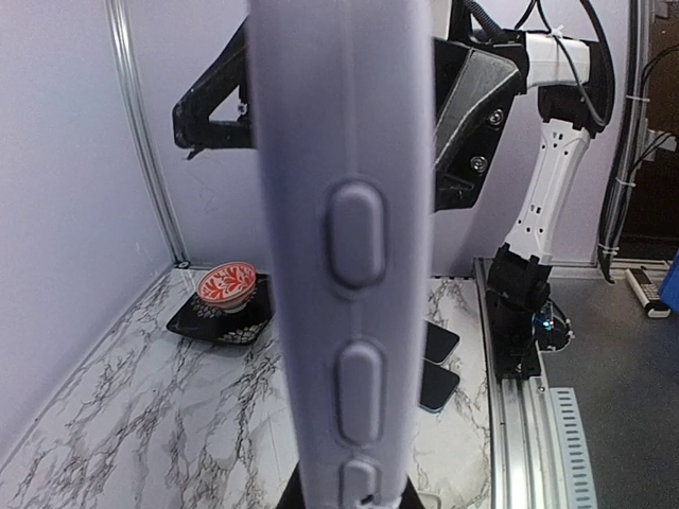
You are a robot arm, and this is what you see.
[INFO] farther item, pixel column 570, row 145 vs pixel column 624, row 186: pixel column 624, row 186
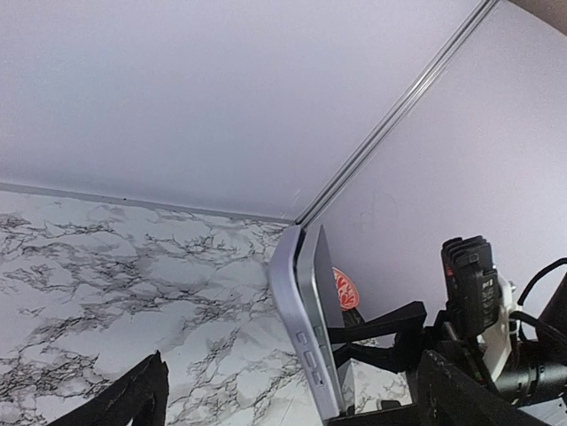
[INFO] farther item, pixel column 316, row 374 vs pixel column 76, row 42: pixel column 76, row 42
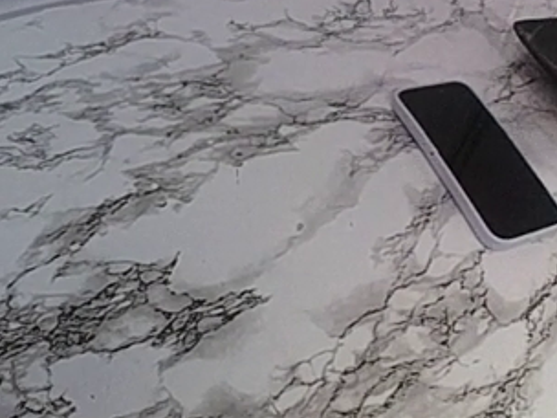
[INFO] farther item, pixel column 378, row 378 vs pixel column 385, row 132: pixel column 385, row 132
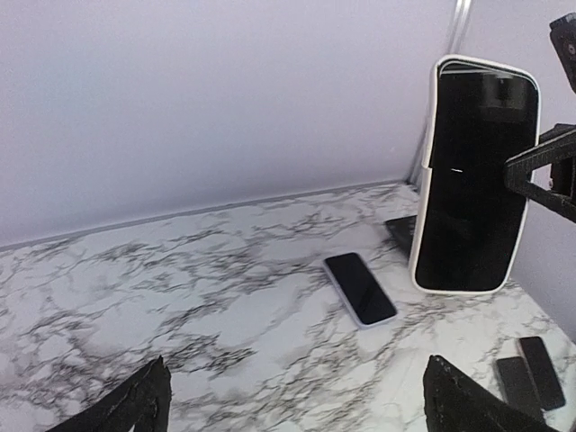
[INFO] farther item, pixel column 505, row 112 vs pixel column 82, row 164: pixel column 82, row 164
